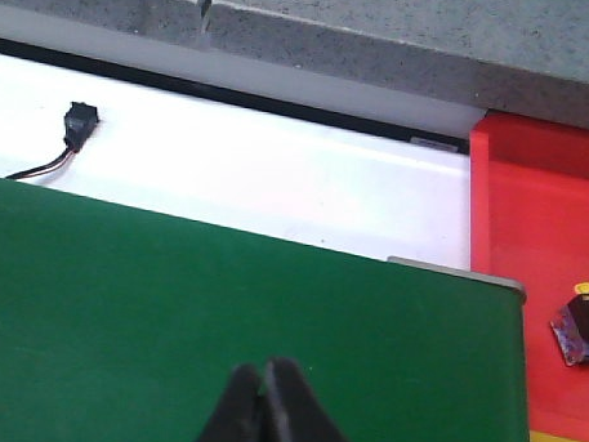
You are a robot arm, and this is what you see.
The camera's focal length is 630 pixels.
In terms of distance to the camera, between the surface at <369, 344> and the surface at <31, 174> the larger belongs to the surface at <31, 174>.
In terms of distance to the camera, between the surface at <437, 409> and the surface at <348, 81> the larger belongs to the surface at <348, 81>.
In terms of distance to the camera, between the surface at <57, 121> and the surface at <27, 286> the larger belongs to the surface at <57, 121>.
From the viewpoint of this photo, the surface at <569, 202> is 50 centimeters away.
